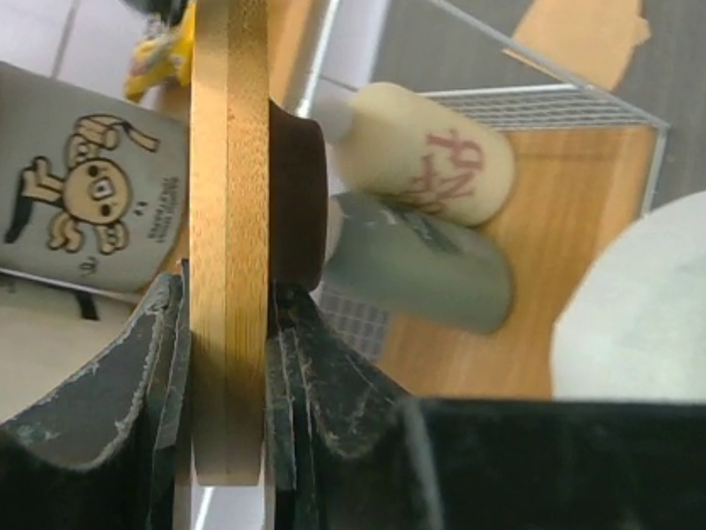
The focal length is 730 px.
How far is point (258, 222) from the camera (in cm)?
10.8
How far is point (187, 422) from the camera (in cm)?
10.3
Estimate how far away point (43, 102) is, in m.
0.372
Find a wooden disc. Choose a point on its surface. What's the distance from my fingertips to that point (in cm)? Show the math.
Where the fingertips would meet: pixel (233, 291), depth ~ 14.9 cm
Wooden disc: pixel (231, 22), depth ~ 11.3 cm
Forward = object depth - fingertip depth = 11.3 - 14.9 = -3.6 cm
Right of the fingertips ~ 0.0 cm
Down from the fingertips ~ -4.6 cm
Straight-line distance = sqrt(forward**2 + right**2 + down**2) = sqrt((-3.6)**2 + 0.0**2 + (-4.6)**2) = 5.8 cm
